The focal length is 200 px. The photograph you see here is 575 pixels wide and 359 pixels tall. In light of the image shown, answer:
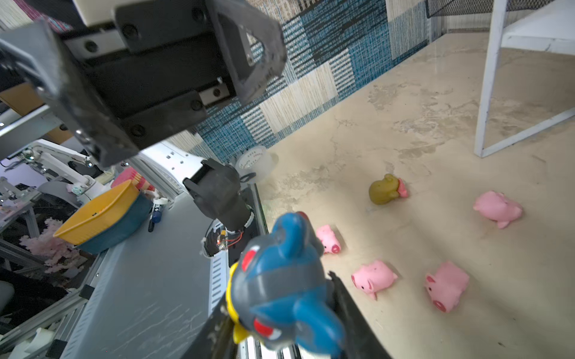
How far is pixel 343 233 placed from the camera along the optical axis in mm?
326

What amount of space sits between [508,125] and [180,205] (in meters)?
0.782

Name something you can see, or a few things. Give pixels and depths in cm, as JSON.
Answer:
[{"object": "olive rubber toy", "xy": [385, 189], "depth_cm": 30.8}]

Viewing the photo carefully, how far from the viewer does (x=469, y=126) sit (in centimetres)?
35.3

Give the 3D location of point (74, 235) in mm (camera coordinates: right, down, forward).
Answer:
(-629, 164, 604)

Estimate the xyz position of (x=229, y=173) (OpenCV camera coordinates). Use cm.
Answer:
(-10.2, -0.7, 37.5)

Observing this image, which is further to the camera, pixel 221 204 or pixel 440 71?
pixel 440 71

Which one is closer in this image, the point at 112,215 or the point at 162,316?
the point at 162,316

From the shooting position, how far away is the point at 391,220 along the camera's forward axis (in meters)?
0.304

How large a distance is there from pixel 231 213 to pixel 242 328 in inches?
13.63

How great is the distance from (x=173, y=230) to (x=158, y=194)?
9.54 inches

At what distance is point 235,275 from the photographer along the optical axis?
2.65 inches

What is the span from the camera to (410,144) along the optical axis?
0.386 m

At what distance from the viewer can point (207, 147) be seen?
0.682m

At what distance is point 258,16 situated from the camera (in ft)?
0.287

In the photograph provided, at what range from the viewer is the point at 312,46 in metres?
0.607

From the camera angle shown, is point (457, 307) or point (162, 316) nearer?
point (457, 307)

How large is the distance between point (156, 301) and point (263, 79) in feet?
1.590
